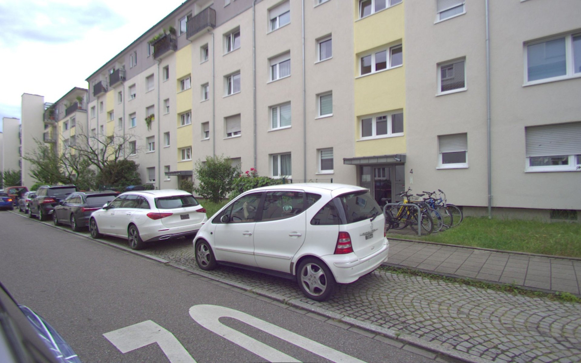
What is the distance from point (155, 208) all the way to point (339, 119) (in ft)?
31.4

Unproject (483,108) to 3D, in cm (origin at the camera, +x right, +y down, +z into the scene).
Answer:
(687, -242, 1049)

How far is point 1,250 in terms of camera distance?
7.72 meters

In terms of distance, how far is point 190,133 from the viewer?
75.2 feet

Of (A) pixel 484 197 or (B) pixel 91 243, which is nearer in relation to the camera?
(B) pixel 91 243

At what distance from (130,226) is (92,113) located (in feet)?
126

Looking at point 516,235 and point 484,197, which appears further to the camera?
point 484,197

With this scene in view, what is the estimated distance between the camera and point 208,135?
21.3 m

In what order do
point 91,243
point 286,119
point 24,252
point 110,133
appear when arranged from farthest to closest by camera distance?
point 110,133
point 286,119
point 91,243
point 24,252

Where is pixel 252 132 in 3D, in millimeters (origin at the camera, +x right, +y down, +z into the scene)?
(-2053, -2860, 18362)

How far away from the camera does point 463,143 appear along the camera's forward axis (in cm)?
1107

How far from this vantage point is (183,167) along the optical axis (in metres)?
23.7

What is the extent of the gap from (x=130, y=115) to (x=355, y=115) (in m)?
25.4

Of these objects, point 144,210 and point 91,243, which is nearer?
point 144,210

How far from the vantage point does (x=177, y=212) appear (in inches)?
299

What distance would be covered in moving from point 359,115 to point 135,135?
24136 millimetres

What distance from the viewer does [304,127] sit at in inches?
613

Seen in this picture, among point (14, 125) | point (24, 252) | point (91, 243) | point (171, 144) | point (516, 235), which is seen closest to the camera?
point (516, 235)

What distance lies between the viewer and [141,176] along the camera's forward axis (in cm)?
2860

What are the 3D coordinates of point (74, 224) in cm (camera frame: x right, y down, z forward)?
(-777, 158, 1111)

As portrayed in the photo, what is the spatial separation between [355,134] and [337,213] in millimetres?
10235

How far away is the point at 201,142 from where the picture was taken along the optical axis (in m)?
21.9

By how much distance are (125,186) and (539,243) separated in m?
27.7
